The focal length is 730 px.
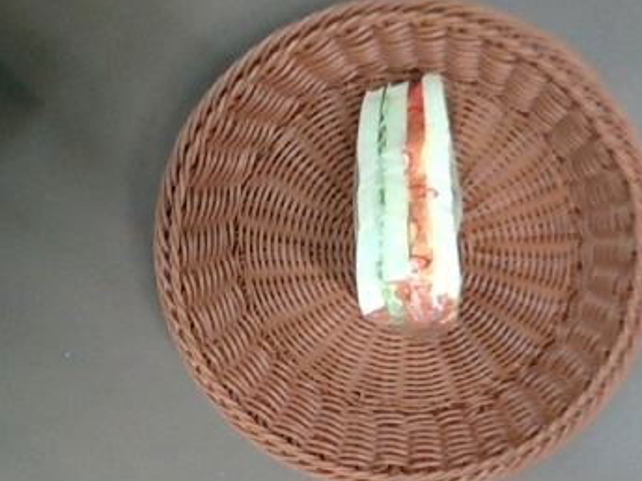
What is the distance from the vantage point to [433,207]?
36.3cm

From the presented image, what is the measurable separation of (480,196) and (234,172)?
151mm

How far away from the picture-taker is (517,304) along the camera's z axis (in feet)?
1.47

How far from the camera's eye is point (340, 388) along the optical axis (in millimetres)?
476

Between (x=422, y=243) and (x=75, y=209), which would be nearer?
(x=422, y=243)

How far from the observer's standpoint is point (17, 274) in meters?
0.50

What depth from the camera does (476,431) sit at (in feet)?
1.47

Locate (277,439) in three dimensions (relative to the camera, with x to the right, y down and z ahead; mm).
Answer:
(-27, 123, 443)

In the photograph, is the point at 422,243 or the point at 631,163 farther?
the point at 631,163

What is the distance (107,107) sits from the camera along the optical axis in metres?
0.48

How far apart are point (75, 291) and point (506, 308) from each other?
28.5 cm

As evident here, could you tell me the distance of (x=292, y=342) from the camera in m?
0.47

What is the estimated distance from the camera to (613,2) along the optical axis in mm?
427

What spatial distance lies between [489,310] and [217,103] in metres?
0.20

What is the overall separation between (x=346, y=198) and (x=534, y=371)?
164 millimetres

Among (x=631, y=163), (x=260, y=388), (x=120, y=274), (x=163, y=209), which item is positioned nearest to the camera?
(x=631, y=163)

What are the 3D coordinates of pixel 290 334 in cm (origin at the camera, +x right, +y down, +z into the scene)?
(-1.9, 6.2, 47.3)

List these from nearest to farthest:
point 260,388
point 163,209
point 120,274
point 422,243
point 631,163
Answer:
point 422,243
point 631,163
point 163,209
point 260,388
point 120,274

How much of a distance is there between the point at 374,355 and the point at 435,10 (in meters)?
0.21

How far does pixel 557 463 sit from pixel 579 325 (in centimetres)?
11.0

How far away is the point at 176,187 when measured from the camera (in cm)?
42.7

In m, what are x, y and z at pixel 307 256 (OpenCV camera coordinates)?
(-0.008, 0.011, 0.461)
